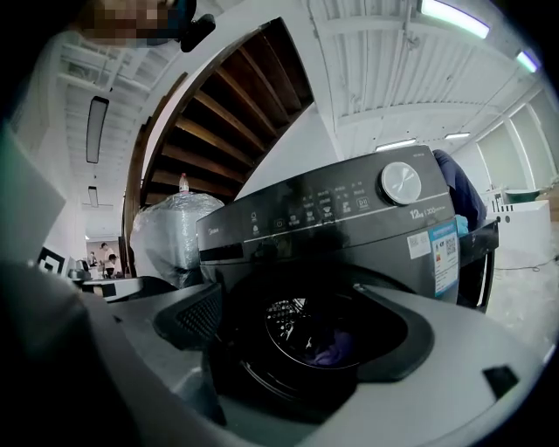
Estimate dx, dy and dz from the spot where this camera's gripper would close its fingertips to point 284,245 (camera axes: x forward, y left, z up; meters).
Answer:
(0.113, -0.009, 0.014)

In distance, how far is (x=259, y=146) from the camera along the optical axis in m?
1.605

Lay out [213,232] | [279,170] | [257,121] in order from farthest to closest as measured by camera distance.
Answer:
[279,170]
[257,121]
[213,232]

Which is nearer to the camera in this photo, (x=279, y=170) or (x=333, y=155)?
(x=333, y=155)

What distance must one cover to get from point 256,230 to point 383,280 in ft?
0.752

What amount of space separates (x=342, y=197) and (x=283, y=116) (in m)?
1.883

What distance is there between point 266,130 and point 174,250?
5.509 ft

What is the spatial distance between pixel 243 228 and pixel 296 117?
2027mm

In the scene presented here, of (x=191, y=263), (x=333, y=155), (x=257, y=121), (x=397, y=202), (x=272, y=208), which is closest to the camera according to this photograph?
(x=397, y=202)

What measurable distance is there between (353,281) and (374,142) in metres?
4.068

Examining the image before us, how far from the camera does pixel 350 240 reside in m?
0.180

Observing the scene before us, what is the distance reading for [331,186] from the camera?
0.194m

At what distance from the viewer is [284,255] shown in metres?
0.219

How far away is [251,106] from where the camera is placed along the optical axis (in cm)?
109.2

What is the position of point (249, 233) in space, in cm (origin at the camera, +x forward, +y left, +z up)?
(25.0, 6.6, -2.1)

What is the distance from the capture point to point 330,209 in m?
0.192

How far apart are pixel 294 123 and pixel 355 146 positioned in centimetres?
222.8

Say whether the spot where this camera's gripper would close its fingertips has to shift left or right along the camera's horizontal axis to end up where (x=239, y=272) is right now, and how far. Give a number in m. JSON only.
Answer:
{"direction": "left", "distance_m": 0.085}

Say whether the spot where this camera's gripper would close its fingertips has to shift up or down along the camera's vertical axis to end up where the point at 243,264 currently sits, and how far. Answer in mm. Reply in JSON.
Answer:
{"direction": "down", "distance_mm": 33}

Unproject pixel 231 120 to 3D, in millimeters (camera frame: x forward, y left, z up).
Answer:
(1102, 525, 1050)

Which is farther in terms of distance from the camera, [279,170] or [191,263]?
[279,170]

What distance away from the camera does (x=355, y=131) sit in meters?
2.328

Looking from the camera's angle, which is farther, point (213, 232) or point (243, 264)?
point (213, 232)

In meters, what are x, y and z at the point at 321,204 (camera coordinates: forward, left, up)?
(0.197, -0.059, 0.028)

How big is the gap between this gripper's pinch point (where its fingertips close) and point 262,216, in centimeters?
15.0

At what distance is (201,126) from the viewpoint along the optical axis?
3.246 ft

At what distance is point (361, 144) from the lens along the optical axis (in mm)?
2846
